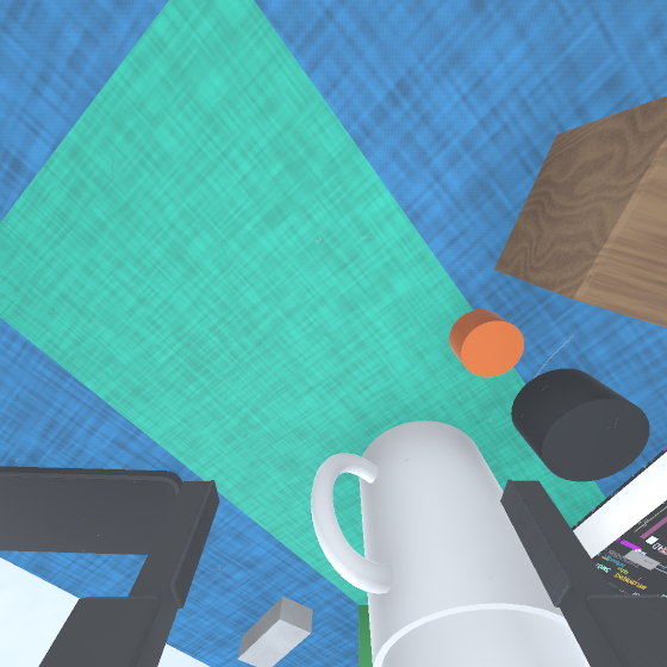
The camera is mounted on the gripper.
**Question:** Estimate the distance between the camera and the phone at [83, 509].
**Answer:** 218 mm.

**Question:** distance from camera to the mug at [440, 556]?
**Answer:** 122 mm.

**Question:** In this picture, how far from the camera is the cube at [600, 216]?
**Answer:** 105 mm.

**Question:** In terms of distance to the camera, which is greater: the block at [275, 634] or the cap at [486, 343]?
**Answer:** The block.

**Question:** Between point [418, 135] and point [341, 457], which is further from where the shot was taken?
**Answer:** Point [341, 457].

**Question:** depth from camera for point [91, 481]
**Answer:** 209 mm.

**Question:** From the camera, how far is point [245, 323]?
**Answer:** 176 mm.

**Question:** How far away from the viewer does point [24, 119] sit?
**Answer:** 143 mm.

